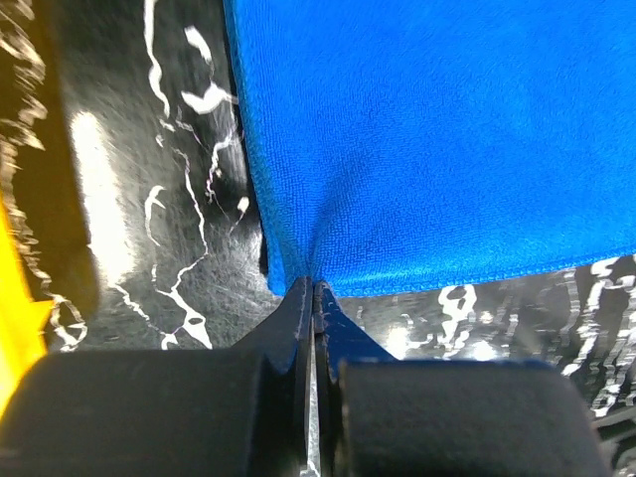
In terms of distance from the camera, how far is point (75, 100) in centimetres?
14.5

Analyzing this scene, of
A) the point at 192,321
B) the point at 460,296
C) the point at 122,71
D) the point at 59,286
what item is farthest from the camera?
the point at 460,296

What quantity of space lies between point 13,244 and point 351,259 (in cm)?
13.8

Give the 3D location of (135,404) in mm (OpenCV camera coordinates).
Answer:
(-15, 13, 32)

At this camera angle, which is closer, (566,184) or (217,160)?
(217,160)

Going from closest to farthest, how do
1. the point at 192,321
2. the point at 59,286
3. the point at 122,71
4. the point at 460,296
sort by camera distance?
1. the point at 122,71
2. the point at 59,286
3. the point at 192,321
4. the point at 460,296

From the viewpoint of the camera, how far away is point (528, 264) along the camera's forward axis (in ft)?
0.669

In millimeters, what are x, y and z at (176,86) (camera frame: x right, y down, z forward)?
(-57, -62, 154)

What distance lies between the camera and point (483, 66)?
0.618ft

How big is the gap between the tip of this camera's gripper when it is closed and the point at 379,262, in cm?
3.5

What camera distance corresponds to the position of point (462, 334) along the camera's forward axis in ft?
0.863

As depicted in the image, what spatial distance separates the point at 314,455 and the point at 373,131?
210 mm

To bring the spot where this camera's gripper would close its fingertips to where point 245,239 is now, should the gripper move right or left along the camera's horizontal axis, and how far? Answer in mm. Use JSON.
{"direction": "left", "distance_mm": 34}

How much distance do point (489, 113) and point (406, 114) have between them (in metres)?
0.047

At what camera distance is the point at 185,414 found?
0.031m

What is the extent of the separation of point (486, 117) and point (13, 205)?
0.217 m

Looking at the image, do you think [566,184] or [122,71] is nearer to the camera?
[122,71]

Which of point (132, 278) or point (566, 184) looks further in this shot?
point (566, 184)

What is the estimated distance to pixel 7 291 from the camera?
0.139 meters

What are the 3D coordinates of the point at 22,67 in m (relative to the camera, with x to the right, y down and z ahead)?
(-0.106, -0.062, 0.137)

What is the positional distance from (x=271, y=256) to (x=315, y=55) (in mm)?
94

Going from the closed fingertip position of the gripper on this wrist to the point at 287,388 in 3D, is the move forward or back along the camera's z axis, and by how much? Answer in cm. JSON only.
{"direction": "back", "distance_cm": 10.5}

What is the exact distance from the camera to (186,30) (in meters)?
0.148

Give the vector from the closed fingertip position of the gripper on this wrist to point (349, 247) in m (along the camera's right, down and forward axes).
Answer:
(0.014, -0.017, 0.014)

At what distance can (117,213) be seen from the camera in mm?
165

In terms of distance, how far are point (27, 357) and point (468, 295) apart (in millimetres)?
231

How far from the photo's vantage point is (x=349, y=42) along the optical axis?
0.166 meters
